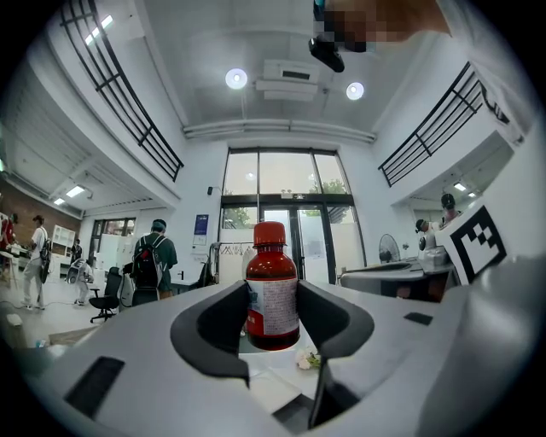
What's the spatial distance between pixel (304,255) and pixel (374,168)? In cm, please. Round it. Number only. 378
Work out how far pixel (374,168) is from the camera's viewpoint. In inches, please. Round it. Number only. 139
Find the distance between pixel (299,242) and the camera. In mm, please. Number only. 2975
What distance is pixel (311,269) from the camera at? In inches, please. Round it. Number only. 110
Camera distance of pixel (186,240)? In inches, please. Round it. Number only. 98
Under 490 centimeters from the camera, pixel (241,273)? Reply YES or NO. YES
